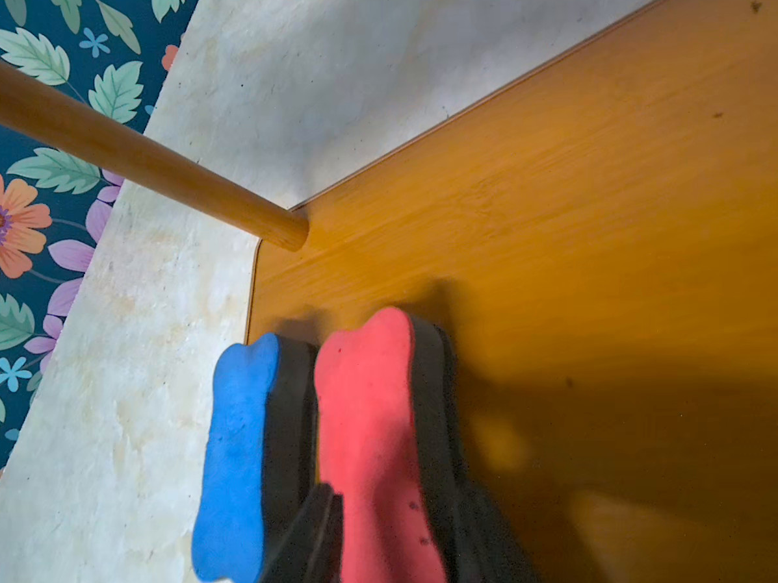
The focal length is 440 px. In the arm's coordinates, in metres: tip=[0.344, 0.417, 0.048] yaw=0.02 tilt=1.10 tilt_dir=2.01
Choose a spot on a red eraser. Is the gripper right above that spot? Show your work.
Red eraser: at (377, 416)
Where the gripper would land: (397, 504)
Error right in the picture ≈ -0.007 m
Error up in the picture ≈ 0.019 m
Picture right, in the arm's axes = (cos(yaw), sin(yaw)) = (cos(0.02), sin(0.02)) = (1.000, 0.020)
Picture up, in the arm's axes = (-sin(yaw), cos(yaw)) = (-0.020, 1.000)
Move = error right × picture right + error up × picture up = -0.007 × (1.000, 0.020) + 0.019 × (-0.020, 1.000) = (-0.007, 0.019) m
New position = tip + move = (0.344, 0.417) + (-0.007, 0.019) = (0.337, 0.436) m
Distance to move = √((-0.007)² + 0.019²) = 0.02025 m
Lined up (within 0.02 m)? 0.02025 ≥ 0.02, so no
